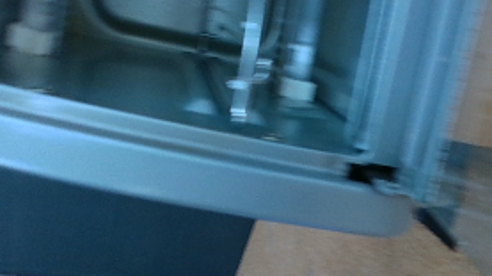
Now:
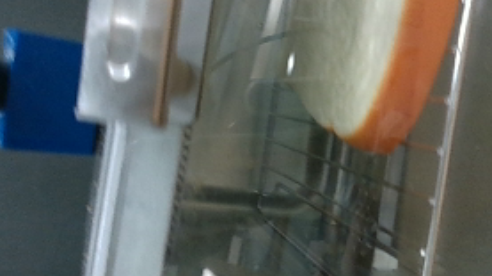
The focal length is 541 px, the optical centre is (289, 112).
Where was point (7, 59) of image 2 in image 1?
out of view
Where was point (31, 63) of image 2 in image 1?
out of view
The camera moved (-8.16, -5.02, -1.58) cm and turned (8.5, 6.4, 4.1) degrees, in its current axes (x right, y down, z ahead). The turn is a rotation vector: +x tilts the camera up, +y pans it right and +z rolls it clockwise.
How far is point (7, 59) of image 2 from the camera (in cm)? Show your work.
Match in image 1: out of view, so can't triangulate
Depth by eye ~ 23.6 cm
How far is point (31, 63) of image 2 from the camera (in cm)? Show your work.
Match in image 1: out of view, so can't triangulate
Depth by eye ~ 23.6 cm
